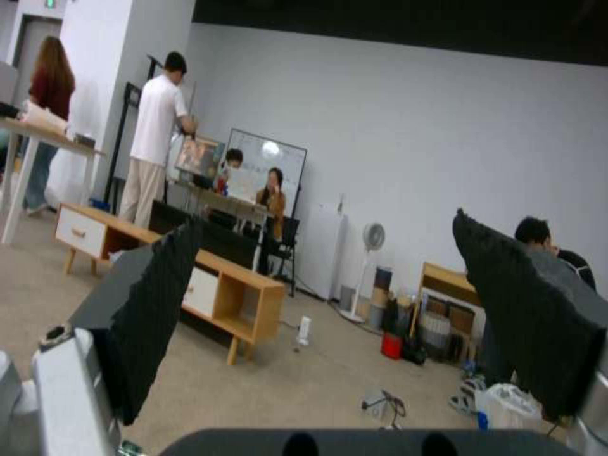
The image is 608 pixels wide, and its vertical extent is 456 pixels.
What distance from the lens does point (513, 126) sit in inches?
163.25

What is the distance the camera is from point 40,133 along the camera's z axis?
2.425m

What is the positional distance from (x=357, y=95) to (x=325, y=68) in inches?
26.88

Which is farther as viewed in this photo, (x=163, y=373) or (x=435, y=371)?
(x=435, y=371)

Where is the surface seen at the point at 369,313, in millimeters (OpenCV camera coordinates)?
(854, 828, 4023)

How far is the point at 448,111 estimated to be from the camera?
4.435 meters

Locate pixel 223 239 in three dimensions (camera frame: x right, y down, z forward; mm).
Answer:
(-570, 60, 2199)

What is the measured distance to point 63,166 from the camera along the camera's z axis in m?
3.968

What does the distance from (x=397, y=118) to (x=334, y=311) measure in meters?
2.383

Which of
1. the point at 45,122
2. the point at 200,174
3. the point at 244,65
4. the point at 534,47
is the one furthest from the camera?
the point at 244,65

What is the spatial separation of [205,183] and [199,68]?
10.529 feet

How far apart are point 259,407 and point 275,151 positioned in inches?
153.91

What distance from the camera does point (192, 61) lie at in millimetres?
5967

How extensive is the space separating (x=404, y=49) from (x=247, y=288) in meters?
4.055

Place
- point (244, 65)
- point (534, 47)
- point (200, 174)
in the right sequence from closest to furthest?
point (200, 174) < point (534, 47) < point (244, 65)

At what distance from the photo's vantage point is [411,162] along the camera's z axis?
4.518 metres

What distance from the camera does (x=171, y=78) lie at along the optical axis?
9.668 feet

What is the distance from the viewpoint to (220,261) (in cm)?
204.1

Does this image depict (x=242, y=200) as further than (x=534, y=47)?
No

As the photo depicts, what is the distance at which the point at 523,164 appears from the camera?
4.061 meters

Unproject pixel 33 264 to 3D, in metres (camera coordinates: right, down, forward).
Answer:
(-1.902, 0.190, 2.159)

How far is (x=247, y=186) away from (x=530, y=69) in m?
4.001

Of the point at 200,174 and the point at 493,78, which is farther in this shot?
the point at 493,78
